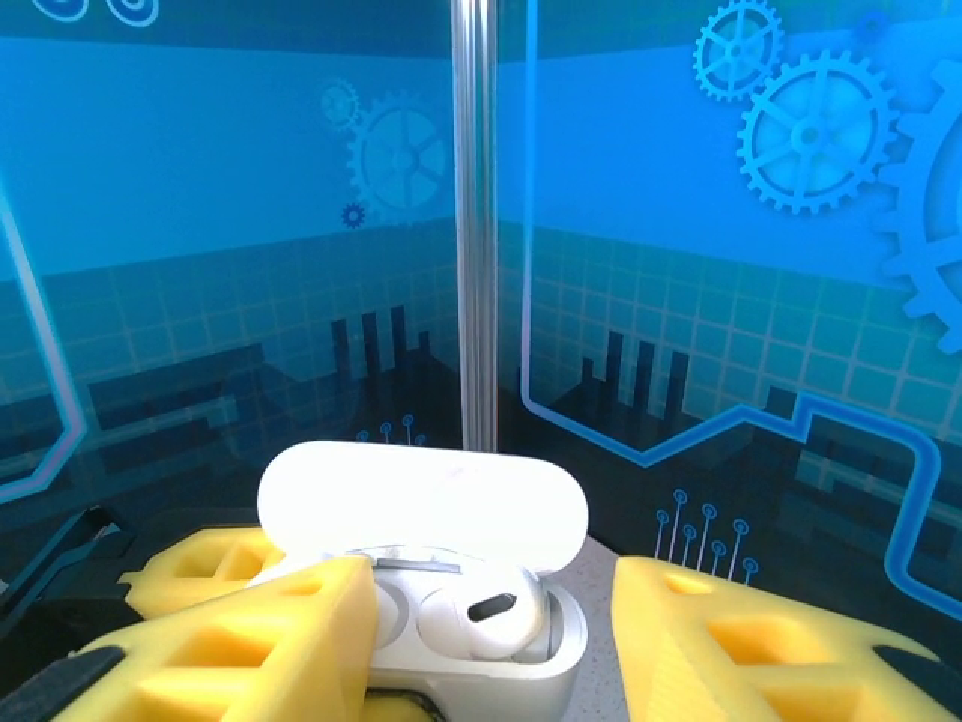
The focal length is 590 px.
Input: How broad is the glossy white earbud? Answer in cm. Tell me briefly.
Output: About 1.5 cm.
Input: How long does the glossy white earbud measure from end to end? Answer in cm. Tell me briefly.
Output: 2.1 cm.
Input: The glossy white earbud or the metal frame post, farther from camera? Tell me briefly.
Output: The metal frame post, it's more distant.
